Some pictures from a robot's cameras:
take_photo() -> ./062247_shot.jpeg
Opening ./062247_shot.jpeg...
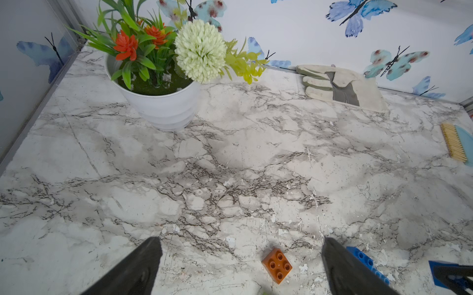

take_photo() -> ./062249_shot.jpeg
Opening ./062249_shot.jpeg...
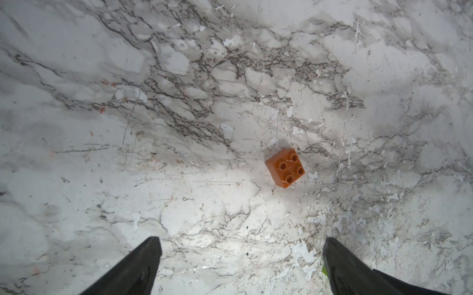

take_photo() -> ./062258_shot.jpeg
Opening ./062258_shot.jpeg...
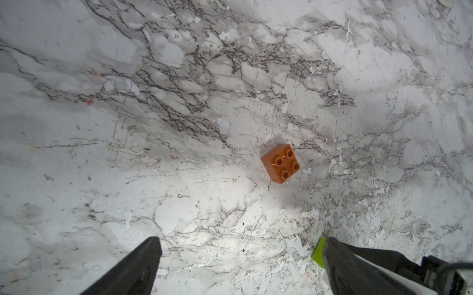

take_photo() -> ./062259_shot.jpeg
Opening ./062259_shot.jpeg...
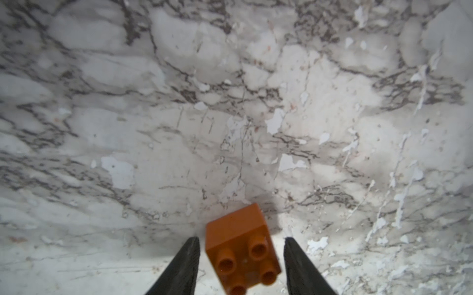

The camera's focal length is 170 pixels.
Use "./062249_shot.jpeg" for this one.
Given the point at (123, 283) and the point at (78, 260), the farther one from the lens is the point at (78, 260).
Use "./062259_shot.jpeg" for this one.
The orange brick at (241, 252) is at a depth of 8.0 centimeters.
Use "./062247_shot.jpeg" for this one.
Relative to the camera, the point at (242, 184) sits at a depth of 30.5 centimeters.
